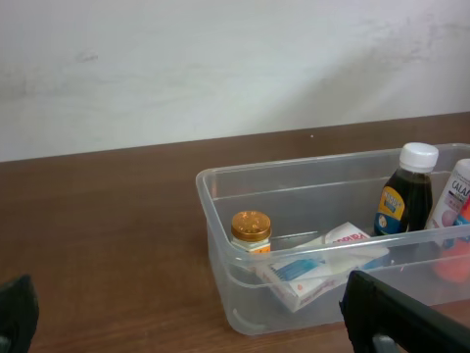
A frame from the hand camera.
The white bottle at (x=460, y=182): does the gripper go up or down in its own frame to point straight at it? To aim directly at the white bottle at (x=460, y=182), the end effector must shift, in its own frame, down.
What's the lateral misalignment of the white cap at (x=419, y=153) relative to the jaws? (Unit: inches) The arm's lateral step to align the jaws with the white cap at (x=419, y=153) is 8.6 inches right.
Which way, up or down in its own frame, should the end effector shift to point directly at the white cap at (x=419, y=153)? In the gripper's own frame, the vertical direction toward the white cap at (x=419, y=153) is down.
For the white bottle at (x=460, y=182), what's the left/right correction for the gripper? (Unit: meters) With respect to the gripper tips, the lateral displacement of the white bottle at (x=460, y=182) is 0.272 meters right.
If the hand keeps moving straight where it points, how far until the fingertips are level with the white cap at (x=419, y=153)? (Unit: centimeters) The forward distance from the fingertips along the approach axis to the white cap at (x=419, y=153) is 21.3 centimeters.
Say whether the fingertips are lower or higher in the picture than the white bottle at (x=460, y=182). In the picture, the fingertips appear lower than the white bottle at (x=460, y=182).
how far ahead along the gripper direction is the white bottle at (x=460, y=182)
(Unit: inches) Along where the gripper points, the separation between its tips and the white bottle at (x=460, y=182) is 8.5 inches.
